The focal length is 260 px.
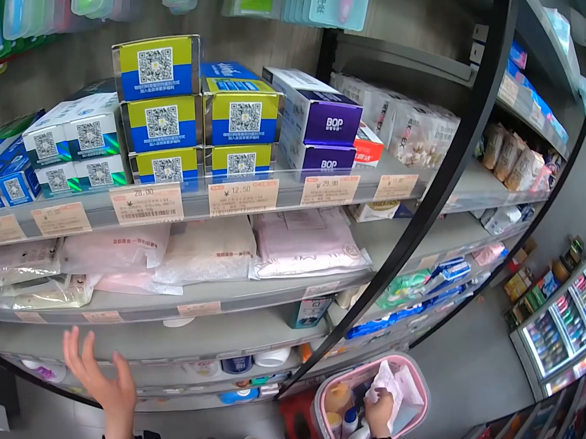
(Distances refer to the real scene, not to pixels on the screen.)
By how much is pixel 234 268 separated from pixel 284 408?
1.124 meters

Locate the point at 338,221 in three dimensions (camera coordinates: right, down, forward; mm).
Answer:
(80, 3, 448)

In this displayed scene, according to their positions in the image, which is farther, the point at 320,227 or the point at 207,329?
the point at 207,329

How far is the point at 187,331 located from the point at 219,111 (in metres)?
0.499

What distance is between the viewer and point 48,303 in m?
0.227

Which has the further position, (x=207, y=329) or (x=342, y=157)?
(x=207, y=329)

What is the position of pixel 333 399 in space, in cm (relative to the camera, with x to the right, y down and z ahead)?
(13.7, 53.7, 63.8)

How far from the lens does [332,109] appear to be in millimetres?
192

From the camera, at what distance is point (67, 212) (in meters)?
0.145

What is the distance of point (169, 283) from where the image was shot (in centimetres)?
29.4

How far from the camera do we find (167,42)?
0.113 metres

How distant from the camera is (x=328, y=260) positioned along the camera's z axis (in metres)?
0.374

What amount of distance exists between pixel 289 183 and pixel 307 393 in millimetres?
1250

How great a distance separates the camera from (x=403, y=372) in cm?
74.8

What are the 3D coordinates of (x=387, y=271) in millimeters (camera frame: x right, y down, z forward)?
(136, 73, 347)

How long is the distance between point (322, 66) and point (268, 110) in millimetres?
360

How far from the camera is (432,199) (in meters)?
0.271

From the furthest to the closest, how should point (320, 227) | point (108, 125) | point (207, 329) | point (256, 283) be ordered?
1. point (207, 329)
2. point (320, 227)
3. point (256, 283)
4. point (108, 125)

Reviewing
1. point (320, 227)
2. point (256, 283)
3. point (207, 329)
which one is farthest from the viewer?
point (207, 329)

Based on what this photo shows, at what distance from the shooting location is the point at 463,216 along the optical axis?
570 millimetres

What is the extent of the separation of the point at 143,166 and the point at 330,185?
153 mm

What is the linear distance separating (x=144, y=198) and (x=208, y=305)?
184mm
